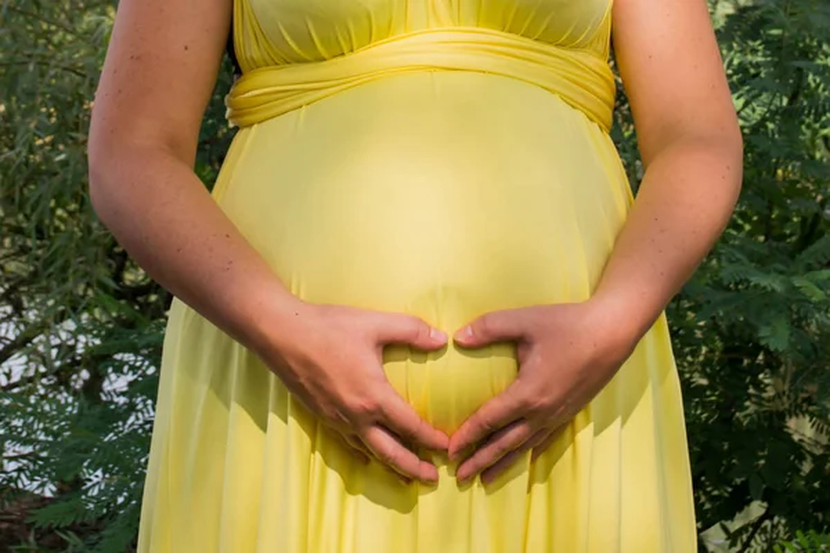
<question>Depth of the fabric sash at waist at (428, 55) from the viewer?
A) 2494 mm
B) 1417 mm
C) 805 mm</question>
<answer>B</answer>
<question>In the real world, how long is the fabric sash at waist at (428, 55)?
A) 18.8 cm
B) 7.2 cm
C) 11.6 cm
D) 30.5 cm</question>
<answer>D</answer>
